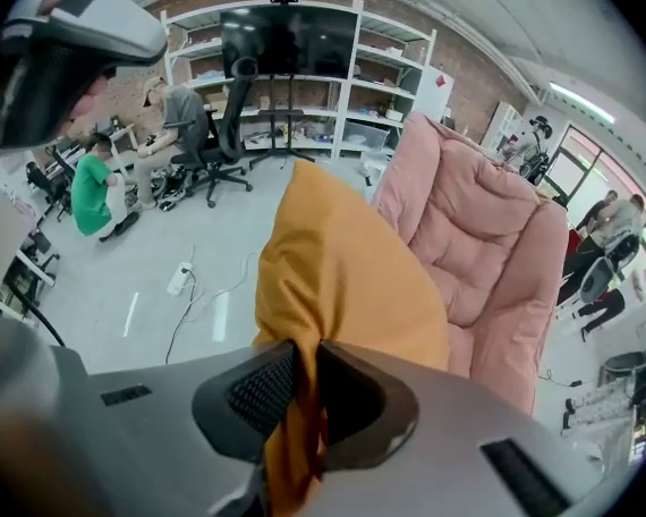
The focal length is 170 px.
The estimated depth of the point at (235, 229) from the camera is 1.20 m.
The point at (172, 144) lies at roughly 0.91 m from the camera.
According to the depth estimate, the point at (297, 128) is 2.07 m from the camera.
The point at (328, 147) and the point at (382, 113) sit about 1.05 m from each other.
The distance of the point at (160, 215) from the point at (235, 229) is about 0.84 m.
